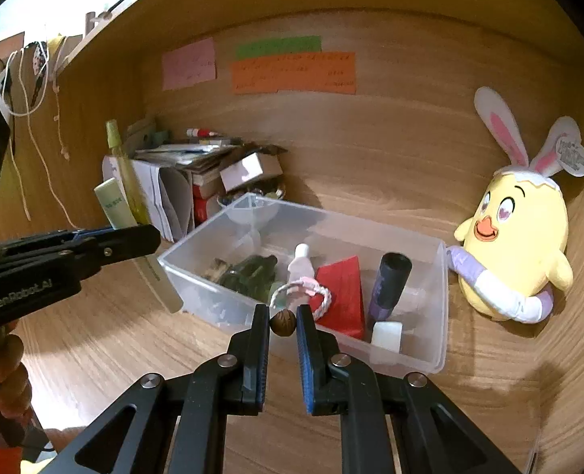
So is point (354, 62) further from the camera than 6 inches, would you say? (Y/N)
Y

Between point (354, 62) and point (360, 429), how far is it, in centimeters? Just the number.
37.4

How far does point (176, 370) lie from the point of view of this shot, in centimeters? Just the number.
19.6

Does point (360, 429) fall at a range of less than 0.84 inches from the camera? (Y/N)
N

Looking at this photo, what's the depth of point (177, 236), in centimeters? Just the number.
37.2

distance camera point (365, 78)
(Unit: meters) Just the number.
0.281

